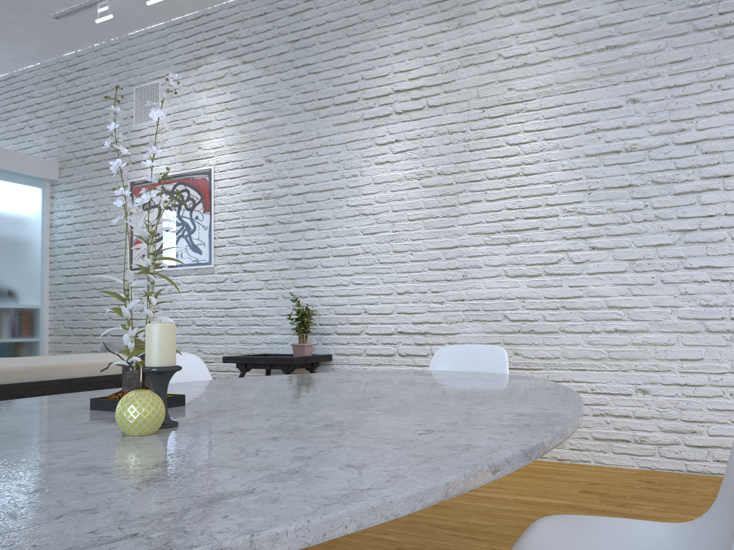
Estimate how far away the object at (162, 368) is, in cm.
91.0
